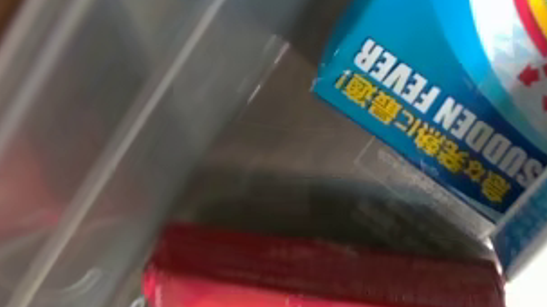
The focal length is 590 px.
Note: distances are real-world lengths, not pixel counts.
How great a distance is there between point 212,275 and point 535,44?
8.2cm

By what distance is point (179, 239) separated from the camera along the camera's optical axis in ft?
0.459

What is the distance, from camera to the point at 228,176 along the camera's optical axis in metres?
0.166

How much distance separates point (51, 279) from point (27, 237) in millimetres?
14

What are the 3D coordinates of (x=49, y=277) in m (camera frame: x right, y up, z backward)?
(-0.065, -0.037, -0.183)

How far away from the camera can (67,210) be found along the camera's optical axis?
177 mm

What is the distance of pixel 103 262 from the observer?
178 millimetres

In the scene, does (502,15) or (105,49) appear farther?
(105,49)

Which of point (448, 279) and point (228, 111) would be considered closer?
point (448, 279)

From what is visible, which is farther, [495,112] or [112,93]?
[112,93]

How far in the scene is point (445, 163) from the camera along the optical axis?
0.407ft

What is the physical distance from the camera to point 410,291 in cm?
12.1

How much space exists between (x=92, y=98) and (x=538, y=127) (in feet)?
0.384

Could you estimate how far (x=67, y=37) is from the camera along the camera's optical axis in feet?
0.547

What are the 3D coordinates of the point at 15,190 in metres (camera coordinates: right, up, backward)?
(-0.073, -0.011, -0.179)

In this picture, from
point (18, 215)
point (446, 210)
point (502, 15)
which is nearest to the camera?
point (502, 15)

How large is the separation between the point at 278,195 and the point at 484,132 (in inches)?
2.50

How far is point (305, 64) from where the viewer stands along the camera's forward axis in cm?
15.5

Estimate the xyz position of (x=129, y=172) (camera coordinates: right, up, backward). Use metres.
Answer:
(-0.040, -0.005, -0.171)

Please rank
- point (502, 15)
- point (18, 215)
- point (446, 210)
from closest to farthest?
point (502, 15)
point (446, 210)
point (18, 215)

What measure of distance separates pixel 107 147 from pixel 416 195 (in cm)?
8.7

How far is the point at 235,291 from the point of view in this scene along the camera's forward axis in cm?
12.2

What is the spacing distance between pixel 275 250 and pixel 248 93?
1.80 inches
